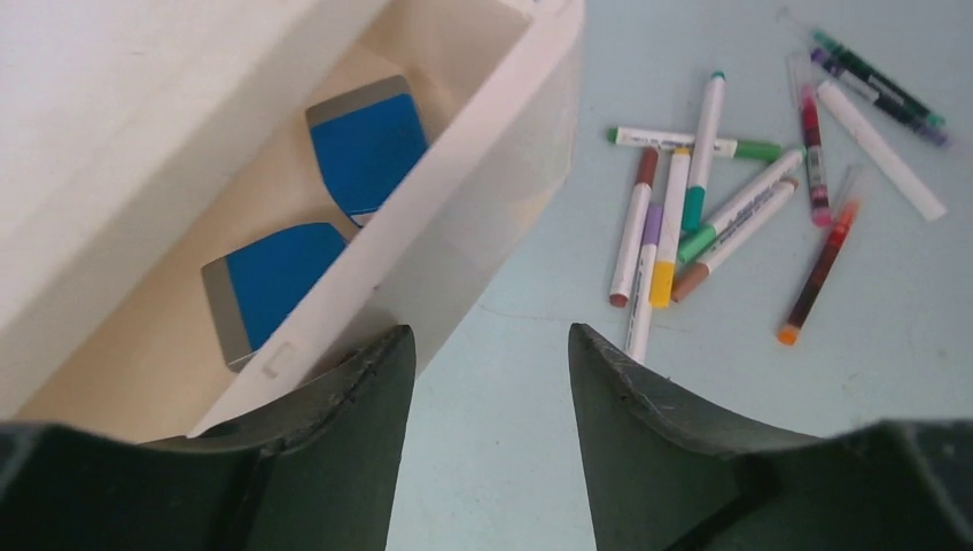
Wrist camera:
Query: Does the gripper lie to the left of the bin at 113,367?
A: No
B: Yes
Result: A
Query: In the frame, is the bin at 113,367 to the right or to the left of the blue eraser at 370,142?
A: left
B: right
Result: A
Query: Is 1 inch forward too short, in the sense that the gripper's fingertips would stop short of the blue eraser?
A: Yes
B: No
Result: A
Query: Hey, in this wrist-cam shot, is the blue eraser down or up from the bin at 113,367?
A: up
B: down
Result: A
